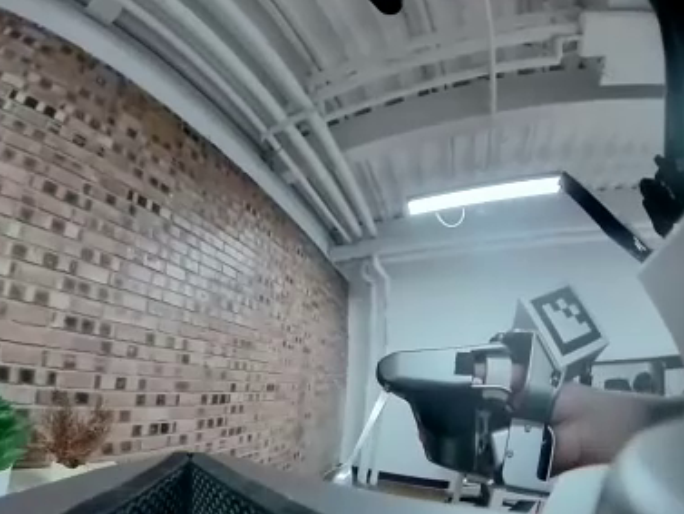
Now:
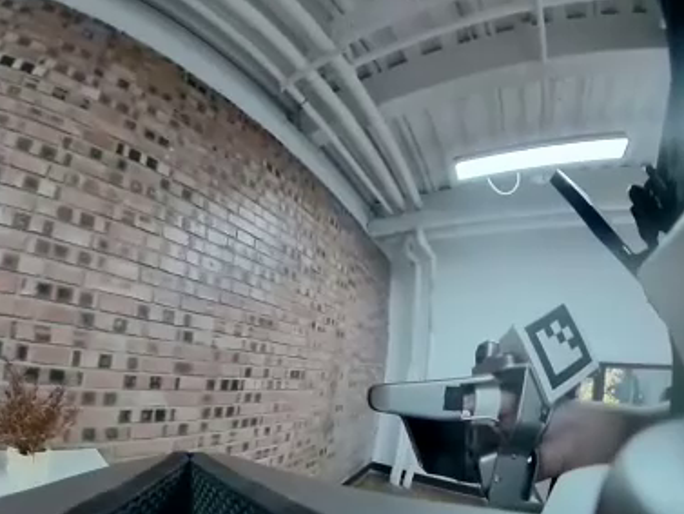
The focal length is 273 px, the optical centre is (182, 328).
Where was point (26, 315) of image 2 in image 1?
[55, 345]
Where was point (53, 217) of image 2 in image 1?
[77, 257]
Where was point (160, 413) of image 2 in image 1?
[164, 426]
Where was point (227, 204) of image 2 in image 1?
[215, 242]
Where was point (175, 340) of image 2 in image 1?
[175, 362]
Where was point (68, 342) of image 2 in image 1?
[90, 368]
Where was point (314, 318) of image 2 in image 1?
[285, 338]
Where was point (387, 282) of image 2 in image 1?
[345, 301]
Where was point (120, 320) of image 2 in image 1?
[132, 347]
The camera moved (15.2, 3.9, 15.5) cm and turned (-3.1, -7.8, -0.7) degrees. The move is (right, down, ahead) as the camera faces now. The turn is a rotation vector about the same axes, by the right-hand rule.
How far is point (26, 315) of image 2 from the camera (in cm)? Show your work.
Same point in image 1: (55, 345)
Lens distortion: too large to triangulate
Estimated depth ≈ 69.9 cm
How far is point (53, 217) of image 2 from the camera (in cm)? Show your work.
Same point in image 1: (77, 257)
Lens distortion: too large to triangulate
Estimated depth ≈ 72.6 cm
